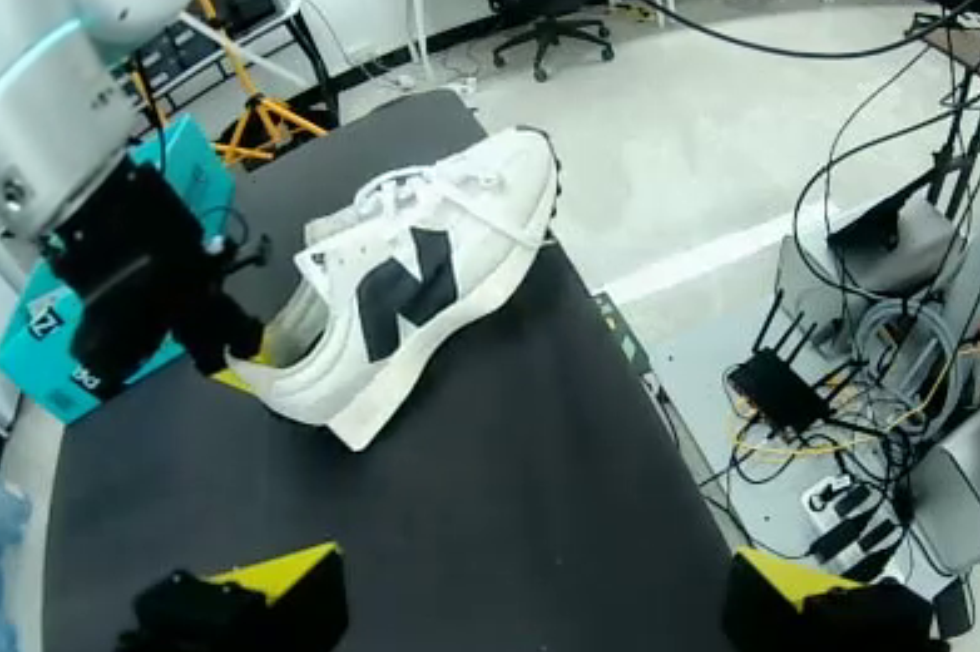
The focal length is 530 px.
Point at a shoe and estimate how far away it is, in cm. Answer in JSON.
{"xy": [429, 252], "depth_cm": 36.1}
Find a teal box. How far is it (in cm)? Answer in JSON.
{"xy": [196, 171], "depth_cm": 62.9}
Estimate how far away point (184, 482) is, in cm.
42.2
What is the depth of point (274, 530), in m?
0.374
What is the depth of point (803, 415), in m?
0.965
